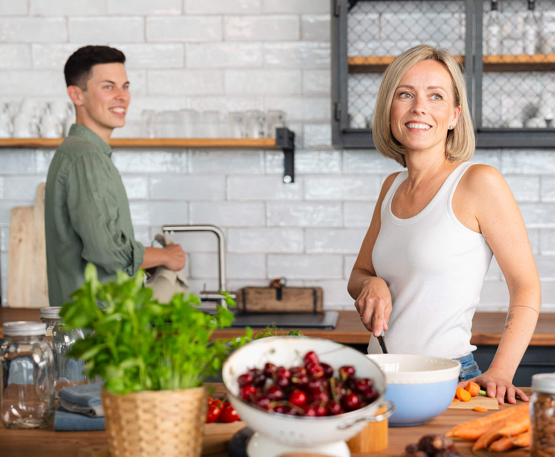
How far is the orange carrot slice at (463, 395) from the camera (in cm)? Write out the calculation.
Endpoints: (455, 395), (471, 395)
True size ≈ 3.4 cm
Size in the image = 471 - 455 = 16 px
Focal length ≈ 570 px
Distance = focal length * true size / size in the image = 570 * 3.4 / 16 = 121.1 cm
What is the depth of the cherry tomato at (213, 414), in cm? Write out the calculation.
Endpoints: (213, 403), (207, 423)
True size ≈ 4.0 cm
Size in the image = sqrt((213 - 207)^2 + (423 - 403)^2) = 21 px
Distance = focal length * true size / size in the image = 570 * 4.0 / 21 = 108.6 cm
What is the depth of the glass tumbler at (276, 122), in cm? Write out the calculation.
Endpoints: (274, 109), (274, 138)
True size ≈ 14.1 cm
Size in the image = 138 - 109 = 29 px
Distance = focal length * true size / size in the image = 570 * 14.1 / 29 = 277.1 cm
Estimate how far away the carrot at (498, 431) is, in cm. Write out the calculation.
Endpoints: (473, 445), (530, 418)
True size ≈ 10.4 cm
Size in the image = sqrt((530 - 473)^2 + (445 - 418)^2) = 63 px
Distance = focal length * true size / size in the image = 570 * 10.4 / 63 = 94.1 cm
